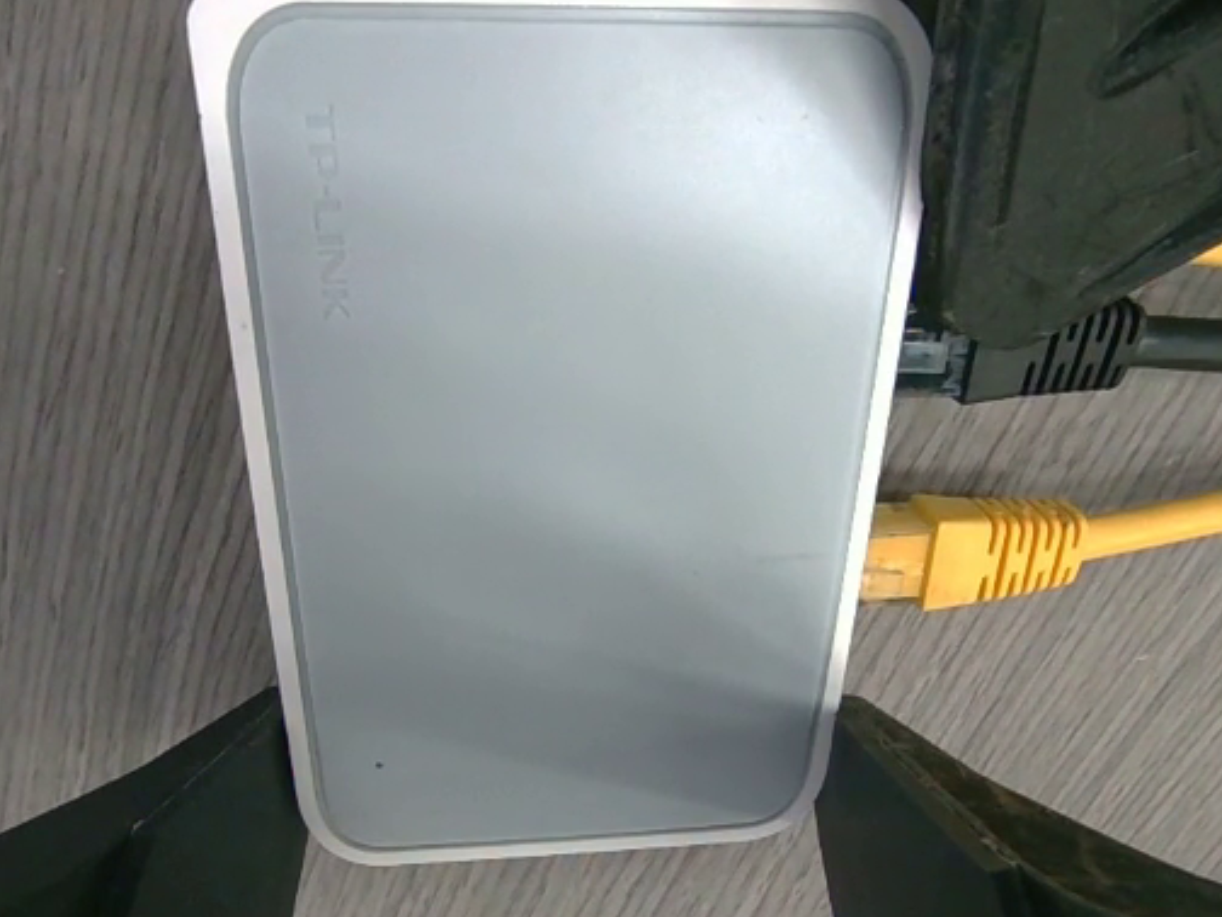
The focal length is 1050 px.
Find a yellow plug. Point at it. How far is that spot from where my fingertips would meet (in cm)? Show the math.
Where the fingertips would meet: at (554, 708), depth ≈ 14.9 cm
Yellow plug: at (966, 551), depth ≈ 13.4 cm
Ahead = object depth - fingertip depth = 13.4 - 14.9 = -1.5 cm
Right of the fingertips ≈ 5.3 cm
Down from the fingertips ≈ -2.2 cm
Total distance = √(ahead² + right² + down²) = √((-1.5)² + 5.3² + (-2.2)²) = 5.9 cm
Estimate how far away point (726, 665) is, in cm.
12.9
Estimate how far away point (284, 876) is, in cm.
13.2
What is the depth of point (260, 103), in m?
0.09
